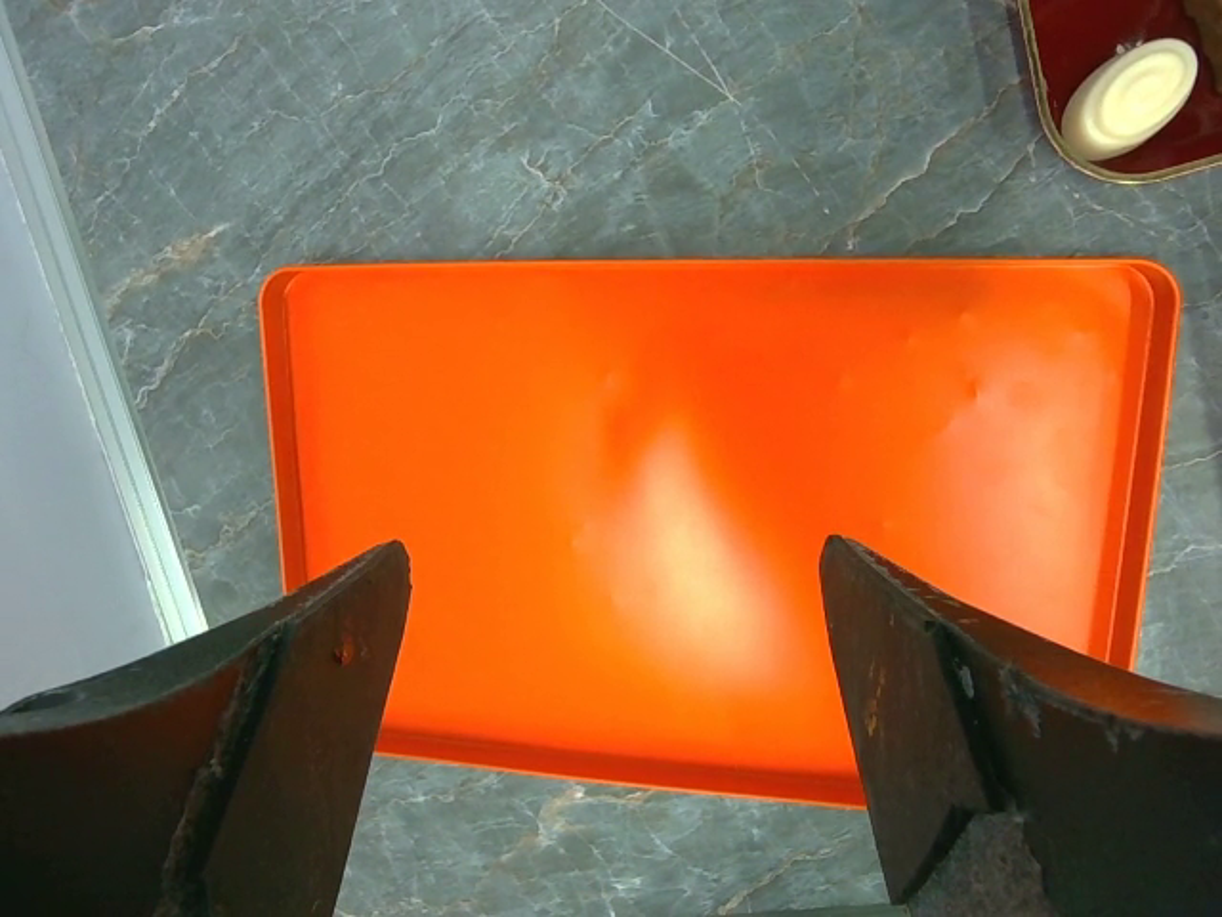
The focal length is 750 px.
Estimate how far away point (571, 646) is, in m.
0.305
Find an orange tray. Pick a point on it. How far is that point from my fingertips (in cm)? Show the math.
Where the fingertips would meet: pixel (613, 555), depth ≈ 14.9 cm
Orange tray: pixel (613, 453), depth ≈ 28.7 cm
Ahead = object depth − fingertip depth = 28.7 − 14.9 = 13.8 cm
Right of the fingertips ≈ -0.2 cm
Down from the fingertips ≈ -2.1 cm
Straight-line distance = √(ahead² + right² + down²) = √(13.8² + (-0.2)² + (-2.1)²) = 14.0 cm
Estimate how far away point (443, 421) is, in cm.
29.7
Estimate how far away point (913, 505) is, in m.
0.271
